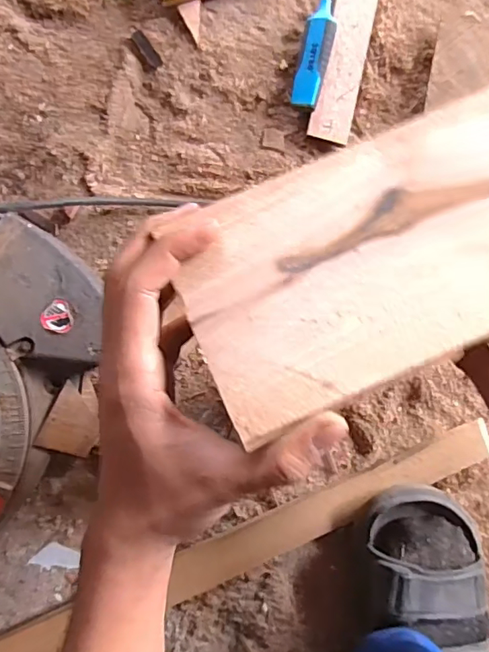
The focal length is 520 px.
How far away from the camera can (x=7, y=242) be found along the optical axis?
1.290 ft

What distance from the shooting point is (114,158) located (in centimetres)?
44.2

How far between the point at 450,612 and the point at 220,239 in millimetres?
382

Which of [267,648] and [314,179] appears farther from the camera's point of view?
[267,648]

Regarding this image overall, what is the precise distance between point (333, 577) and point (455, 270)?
35.4 centimetres

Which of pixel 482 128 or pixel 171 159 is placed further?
pixel 171 159

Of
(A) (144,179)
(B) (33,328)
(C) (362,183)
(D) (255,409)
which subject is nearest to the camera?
(D) (255,409)

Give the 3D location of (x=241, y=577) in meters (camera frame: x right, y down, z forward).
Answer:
(-0.002, 0.224, 0.469)

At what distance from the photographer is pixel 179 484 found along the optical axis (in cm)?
22.9

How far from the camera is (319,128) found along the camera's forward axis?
1.493 ft

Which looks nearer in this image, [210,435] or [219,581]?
[210,435]

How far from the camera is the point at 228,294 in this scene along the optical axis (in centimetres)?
23.4

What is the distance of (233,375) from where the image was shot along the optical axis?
0.723 ft

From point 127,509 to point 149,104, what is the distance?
0.342m

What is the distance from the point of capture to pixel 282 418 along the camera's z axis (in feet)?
0.692

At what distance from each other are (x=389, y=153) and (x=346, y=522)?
1.088 feet

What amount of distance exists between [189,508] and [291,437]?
0.060 metres

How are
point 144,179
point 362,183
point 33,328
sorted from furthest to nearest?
1. point 144,179
2. point 33,328
3. point 362,183

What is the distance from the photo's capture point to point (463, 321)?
0.219m

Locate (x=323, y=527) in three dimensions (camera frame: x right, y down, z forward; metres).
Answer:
(0.070, 0.178, 0.466)

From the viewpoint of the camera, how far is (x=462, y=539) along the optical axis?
1.507 ft

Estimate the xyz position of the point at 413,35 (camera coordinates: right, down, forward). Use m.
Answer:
(0.156, -0.268, 0.475)

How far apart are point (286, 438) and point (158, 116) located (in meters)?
0.339
